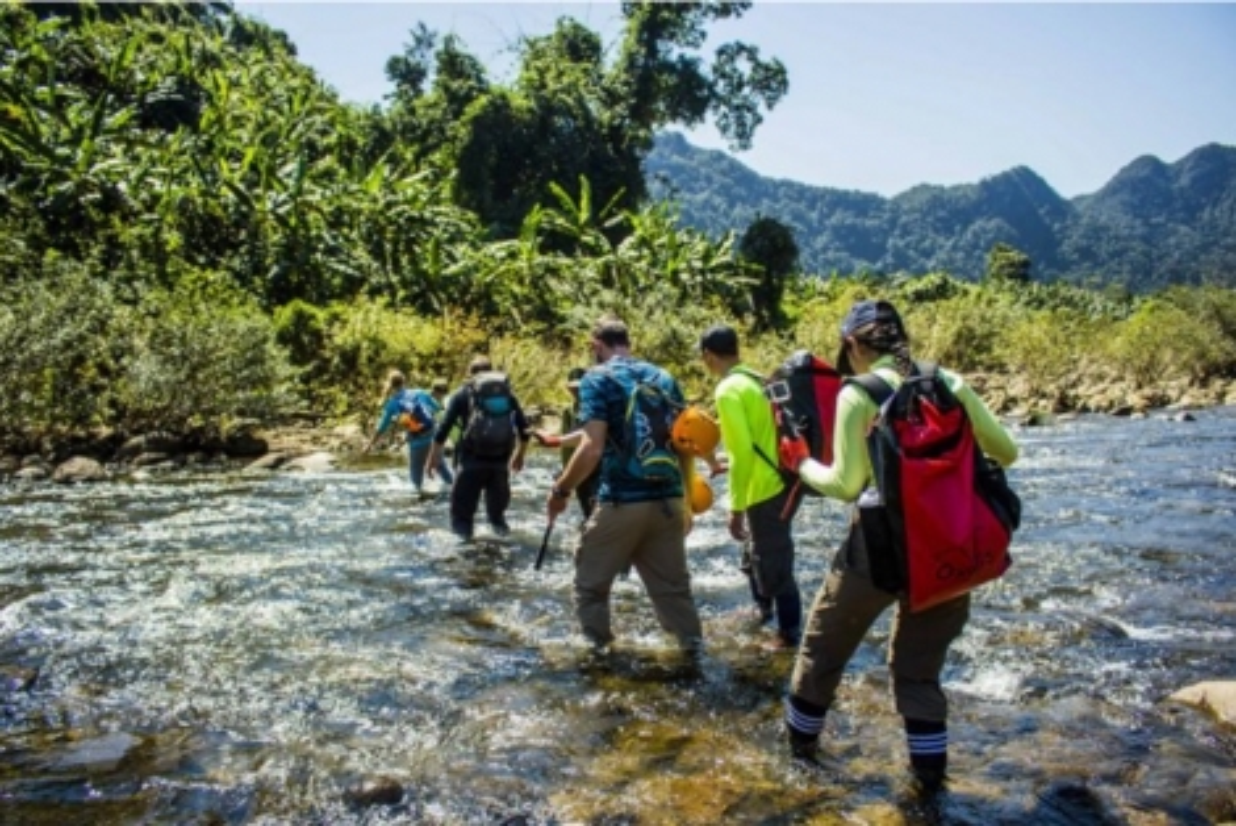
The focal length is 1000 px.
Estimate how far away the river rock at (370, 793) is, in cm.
390.4
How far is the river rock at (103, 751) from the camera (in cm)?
431.2
